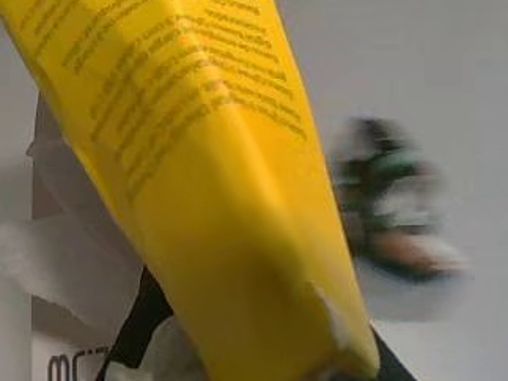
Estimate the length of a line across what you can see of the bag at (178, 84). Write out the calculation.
True size: about 3.1 cm
Edge pixels: (68, 140), (283, 33)
Size in pixels = sqrt((283 - 68)^2 + (140 - 33)^2) = 240 px
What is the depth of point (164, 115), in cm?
6.9
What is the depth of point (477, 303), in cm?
26.7
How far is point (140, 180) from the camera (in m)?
0.069
